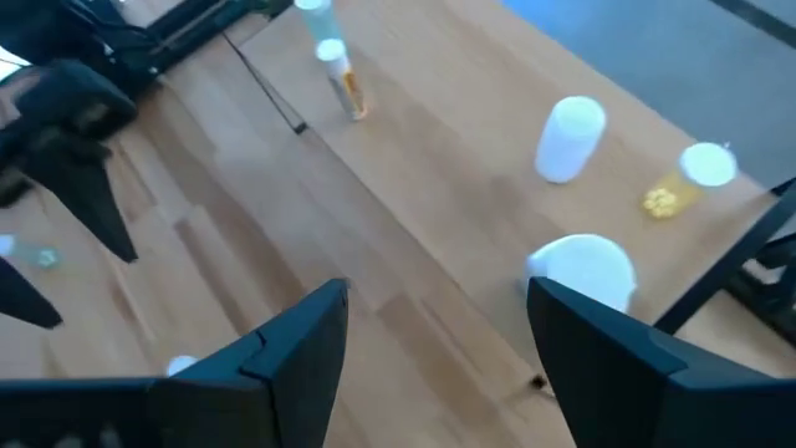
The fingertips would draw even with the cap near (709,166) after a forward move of 121 millimeters.
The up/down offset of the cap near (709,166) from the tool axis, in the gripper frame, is 9 millimeters up.
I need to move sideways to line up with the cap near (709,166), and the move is 155 millimeters to the right.
